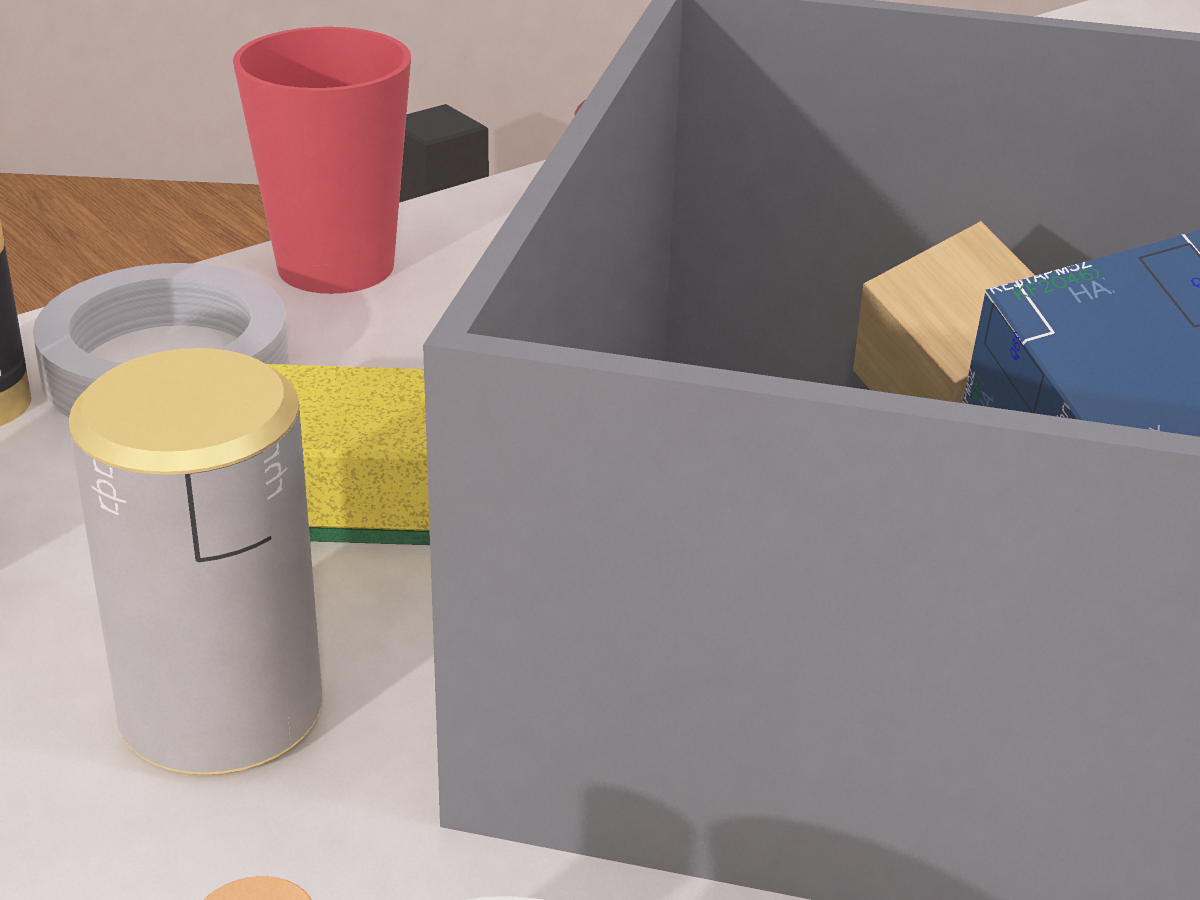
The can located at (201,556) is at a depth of 51.6 cm.
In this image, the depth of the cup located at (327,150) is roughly 78.8 cm.
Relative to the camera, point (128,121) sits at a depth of 308.4 cm.
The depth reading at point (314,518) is 66.5 cm.
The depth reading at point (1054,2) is 287.9 cm.
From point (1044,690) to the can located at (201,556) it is 23.8 cm.
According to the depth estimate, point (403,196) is 257.8 cm from the camera.
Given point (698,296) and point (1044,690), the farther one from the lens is point (698,296).
